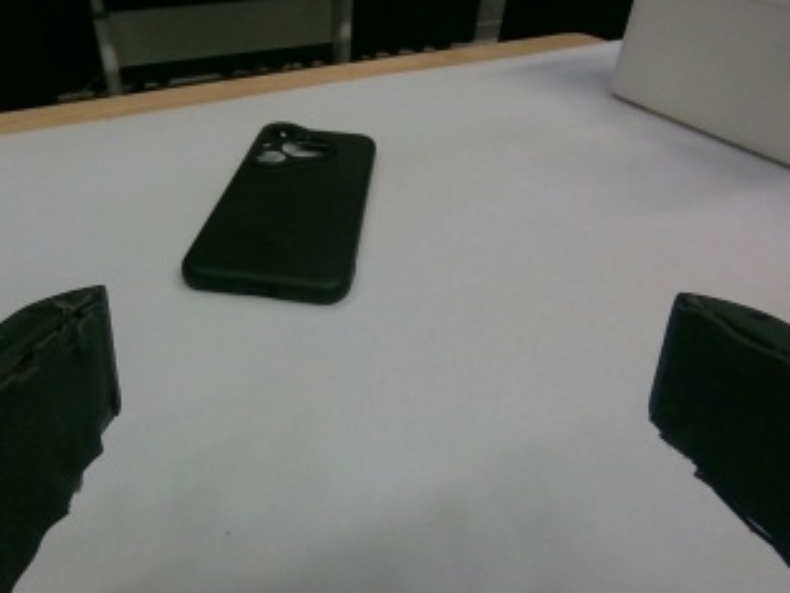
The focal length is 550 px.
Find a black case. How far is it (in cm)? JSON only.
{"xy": [286, 215], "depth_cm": 28.1}
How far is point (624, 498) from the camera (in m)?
0.18
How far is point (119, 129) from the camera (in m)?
0.38
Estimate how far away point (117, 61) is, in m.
1.59
